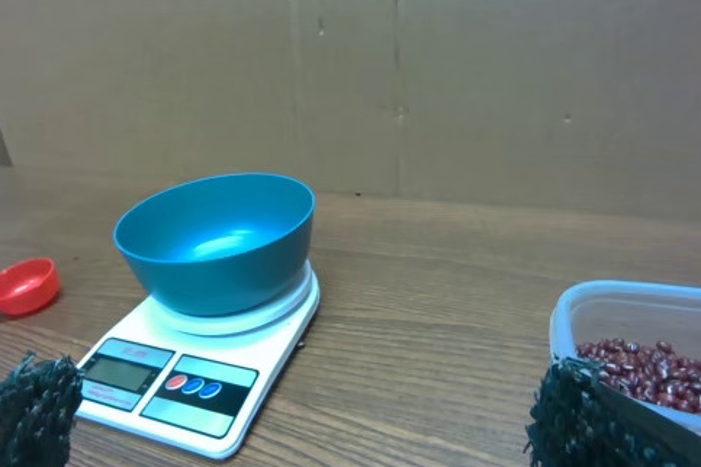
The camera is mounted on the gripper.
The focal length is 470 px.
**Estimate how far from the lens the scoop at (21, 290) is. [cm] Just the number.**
45

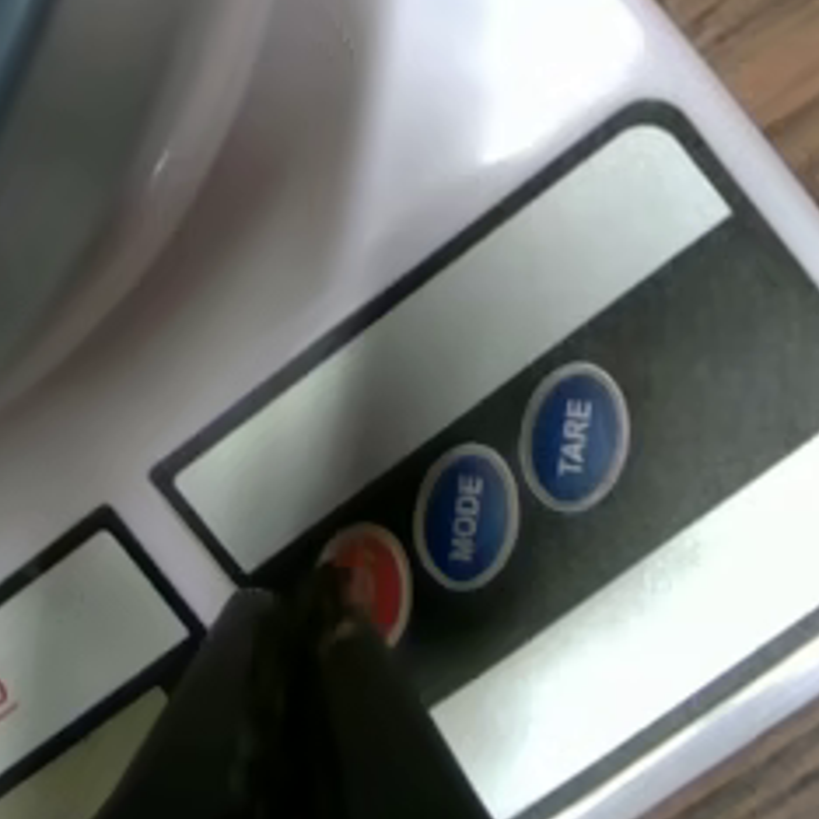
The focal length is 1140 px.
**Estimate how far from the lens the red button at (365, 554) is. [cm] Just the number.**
12

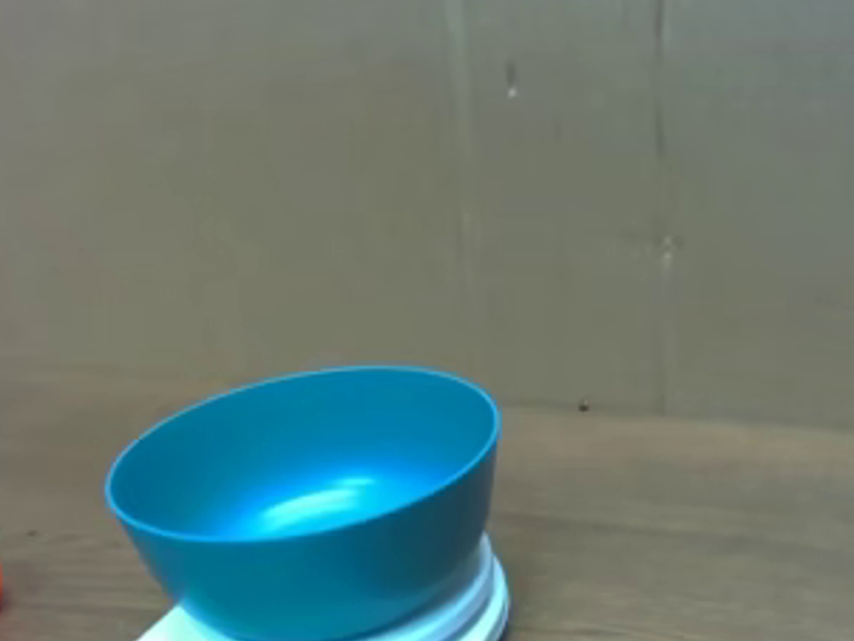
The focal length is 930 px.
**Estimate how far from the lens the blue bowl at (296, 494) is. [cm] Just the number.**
47

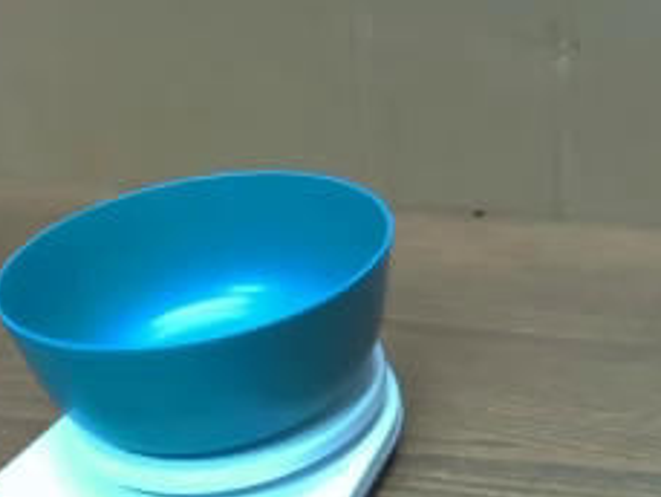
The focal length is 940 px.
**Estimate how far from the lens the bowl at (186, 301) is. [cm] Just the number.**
47

